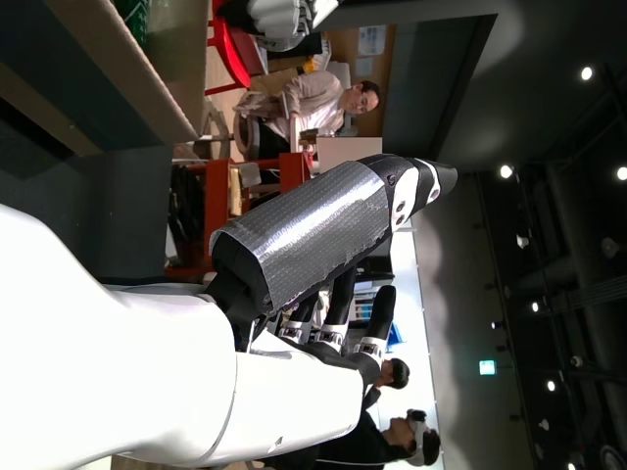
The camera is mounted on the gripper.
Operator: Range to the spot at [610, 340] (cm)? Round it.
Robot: 392 cm or so.
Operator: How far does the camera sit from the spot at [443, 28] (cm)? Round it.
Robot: I'd estimate 363 cm.
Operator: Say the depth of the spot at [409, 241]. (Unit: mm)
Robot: The camera is 5448 mm from the spot at [409, 241].
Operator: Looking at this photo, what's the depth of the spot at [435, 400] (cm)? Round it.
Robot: Roughly 478 cm.
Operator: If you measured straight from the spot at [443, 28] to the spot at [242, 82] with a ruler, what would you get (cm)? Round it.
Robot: Around 269 cm, point to point.
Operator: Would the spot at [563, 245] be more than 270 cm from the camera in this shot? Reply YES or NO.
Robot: YES
